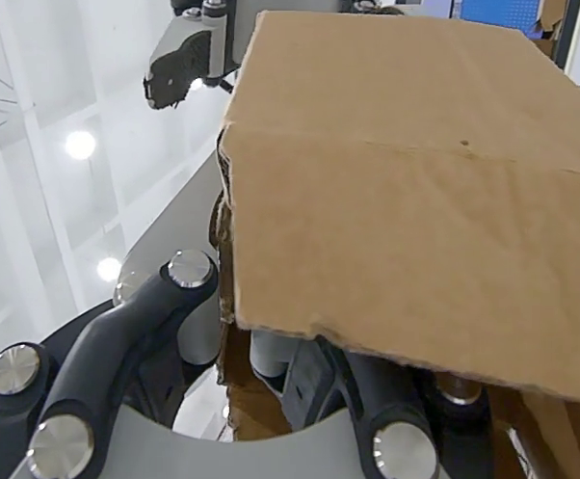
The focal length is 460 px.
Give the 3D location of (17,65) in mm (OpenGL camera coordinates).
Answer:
(-2004, 1204, -3004)

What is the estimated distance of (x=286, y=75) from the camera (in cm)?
9.7

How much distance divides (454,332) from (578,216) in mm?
29

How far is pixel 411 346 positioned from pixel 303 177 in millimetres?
29

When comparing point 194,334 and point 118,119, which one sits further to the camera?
point 118,119

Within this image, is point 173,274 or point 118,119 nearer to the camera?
point 173,274

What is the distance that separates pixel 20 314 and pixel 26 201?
35.40 inches

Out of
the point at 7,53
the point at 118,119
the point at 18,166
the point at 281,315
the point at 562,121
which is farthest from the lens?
the point at 118,119

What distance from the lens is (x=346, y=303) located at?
0.236 feet

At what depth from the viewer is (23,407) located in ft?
0.238

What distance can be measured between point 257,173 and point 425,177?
0.092ft

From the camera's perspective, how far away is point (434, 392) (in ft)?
0.252

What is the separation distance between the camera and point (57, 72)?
3.296m

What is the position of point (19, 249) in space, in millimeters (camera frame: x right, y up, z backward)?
(-2079, -104, -3410)

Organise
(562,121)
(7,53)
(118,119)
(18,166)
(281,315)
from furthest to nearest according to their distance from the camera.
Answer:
1. (118,119)
2. (18,166)
3. (7,53)
4. (562,121)
5. (281,315)

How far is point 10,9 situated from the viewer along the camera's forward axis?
2.873 m

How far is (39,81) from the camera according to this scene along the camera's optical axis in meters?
3.210

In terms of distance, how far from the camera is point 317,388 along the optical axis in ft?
0.278

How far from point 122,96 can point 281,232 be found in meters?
4.278

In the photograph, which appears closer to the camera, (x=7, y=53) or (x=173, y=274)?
(x=173, y=274)

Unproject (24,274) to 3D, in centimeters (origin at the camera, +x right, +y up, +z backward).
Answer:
(-207.5, -29.2, -350.2)

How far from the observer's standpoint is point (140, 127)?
4.110 meters

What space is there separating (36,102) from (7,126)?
0.894ft
